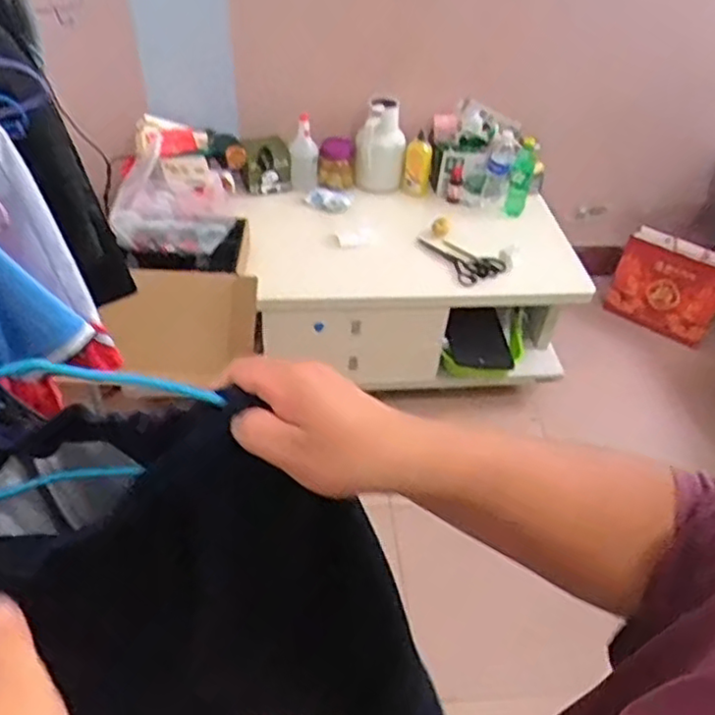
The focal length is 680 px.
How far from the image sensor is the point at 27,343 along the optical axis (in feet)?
2.246

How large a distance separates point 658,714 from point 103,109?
6.327 ft

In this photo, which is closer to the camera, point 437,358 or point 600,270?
point 437,358

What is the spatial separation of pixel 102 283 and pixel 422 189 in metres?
1.189

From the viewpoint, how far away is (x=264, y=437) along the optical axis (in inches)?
14.76

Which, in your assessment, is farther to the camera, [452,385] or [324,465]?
[452,385]

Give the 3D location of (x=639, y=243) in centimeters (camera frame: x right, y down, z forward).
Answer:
(86.6, -35.1, 208.4)

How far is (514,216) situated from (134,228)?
3.358ft

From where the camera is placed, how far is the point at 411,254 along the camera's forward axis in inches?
70.85

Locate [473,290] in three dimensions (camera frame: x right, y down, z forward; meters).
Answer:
(0.300, -0.174, 1.753)

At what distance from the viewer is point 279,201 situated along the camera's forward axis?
1836mm

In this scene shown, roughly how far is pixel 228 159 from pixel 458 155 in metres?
0.649

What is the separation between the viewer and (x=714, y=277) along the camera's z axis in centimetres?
200.3

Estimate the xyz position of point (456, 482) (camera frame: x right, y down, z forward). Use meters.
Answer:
(0.055, 0.070, 0.378)

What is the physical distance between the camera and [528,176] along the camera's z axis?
6.093 ft

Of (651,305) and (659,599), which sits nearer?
(659,599)

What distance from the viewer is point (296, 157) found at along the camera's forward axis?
1.983 meters

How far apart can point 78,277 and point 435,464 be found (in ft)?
1.715

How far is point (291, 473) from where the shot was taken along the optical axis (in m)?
0.379

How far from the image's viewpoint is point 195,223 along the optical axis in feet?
5.869

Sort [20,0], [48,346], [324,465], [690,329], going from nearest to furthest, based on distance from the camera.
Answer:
[324,465] → [48,346] → [20,0] → [690,329]

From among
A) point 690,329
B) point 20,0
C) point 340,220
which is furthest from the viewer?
point 690,329

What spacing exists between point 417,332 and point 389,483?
1.468m
